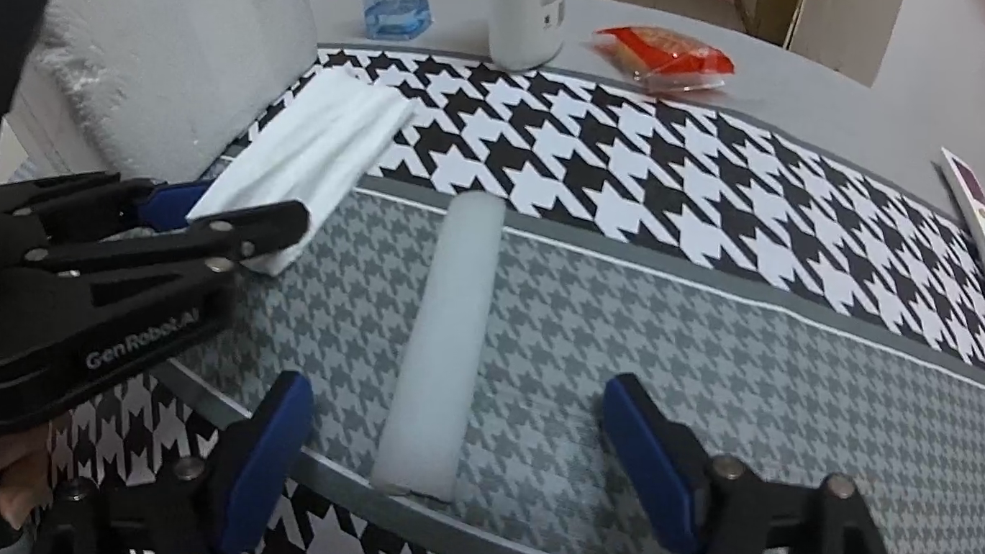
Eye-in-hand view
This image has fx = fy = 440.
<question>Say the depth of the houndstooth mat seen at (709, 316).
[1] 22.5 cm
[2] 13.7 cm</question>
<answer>2</answer>
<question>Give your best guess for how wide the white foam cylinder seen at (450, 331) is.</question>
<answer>2.2 cm</answer>
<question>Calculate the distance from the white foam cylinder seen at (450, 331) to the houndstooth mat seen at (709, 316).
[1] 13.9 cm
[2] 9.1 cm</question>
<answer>2</answer>
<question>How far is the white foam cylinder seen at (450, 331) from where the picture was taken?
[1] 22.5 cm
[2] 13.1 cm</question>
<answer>2</answer>
